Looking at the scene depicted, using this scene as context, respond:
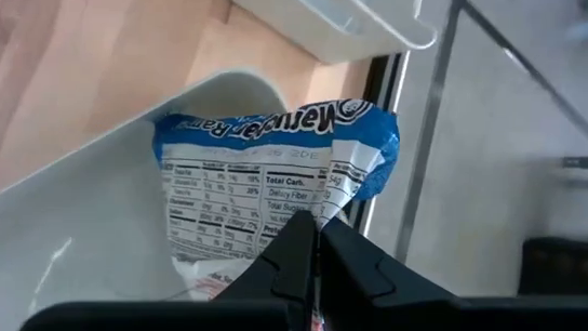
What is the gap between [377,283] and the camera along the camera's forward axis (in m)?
0.063

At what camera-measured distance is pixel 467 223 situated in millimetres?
1855

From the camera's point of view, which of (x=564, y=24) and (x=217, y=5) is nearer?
(x=217, y=5)

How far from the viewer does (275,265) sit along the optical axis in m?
0.070

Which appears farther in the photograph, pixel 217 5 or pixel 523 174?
pixel 523 174

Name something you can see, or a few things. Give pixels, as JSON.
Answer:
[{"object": "blue ramen packet", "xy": [265, 183]}]

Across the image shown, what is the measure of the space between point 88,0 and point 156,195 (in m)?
0.114

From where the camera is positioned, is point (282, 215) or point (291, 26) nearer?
point (282, 215)

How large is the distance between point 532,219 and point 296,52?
8.171 ft

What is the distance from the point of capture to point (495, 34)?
1988 millimetres

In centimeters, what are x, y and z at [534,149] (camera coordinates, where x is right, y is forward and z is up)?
(150.7, 222.8, 9.8)

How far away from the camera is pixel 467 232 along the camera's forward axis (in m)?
1.855

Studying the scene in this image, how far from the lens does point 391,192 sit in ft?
5.059

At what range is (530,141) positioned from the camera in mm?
2204

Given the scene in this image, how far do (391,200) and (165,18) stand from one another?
4.727ft

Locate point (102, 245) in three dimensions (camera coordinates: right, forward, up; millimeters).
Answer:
(-106, 191, -44)

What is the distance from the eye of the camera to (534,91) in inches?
87.79

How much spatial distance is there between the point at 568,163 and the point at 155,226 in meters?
3.023
